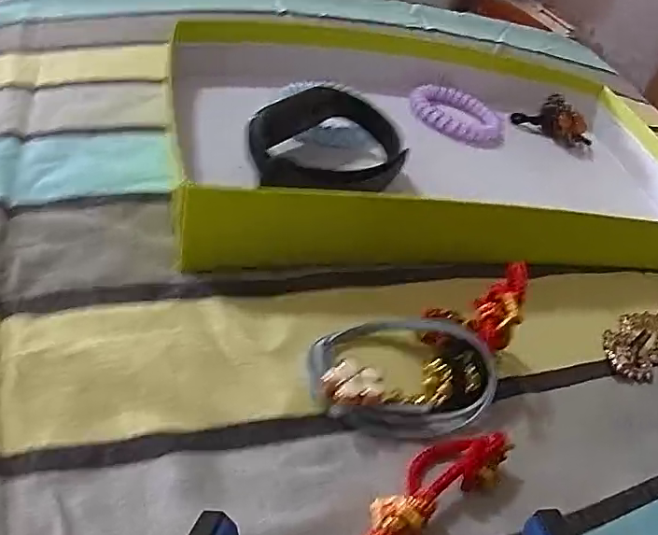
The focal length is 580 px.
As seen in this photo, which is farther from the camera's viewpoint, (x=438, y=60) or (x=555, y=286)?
(x=438, y=60)

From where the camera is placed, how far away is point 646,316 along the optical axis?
0.741ft

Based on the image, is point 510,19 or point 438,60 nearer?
point 438,60

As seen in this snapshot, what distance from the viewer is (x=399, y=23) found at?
41.4cm

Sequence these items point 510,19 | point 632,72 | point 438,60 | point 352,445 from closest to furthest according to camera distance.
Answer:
1. point 352,445
2. point 438,60
3. point 510,19
4. point 632,72

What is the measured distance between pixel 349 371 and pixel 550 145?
233mm

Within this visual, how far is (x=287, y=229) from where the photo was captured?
0.601ft

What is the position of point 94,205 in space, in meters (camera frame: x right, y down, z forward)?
(-0.086, -0.025, 0.200)

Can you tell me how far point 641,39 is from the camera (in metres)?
1.48

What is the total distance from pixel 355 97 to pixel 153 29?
0.544ft

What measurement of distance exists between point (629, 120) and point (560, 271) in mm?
167

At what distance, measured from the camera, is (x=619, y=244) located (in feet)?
0.77

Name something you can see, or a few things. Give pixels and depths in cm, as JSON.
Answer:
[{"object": "gold brooch", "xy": [633, 338], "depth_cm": 21.2}, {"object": "red knotted charm", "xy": [398, 529], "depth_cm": 12.7}]

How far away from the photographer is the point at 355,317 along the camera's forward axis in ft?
0.62

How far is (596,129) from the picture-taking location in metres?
0.36

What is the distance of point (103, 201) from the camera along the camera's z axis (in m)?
0.20

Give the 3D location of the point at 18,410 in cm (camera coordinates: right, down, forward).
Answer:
(-8.6, 3.5, 13.7)

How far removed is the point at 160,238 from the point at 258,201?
44mm
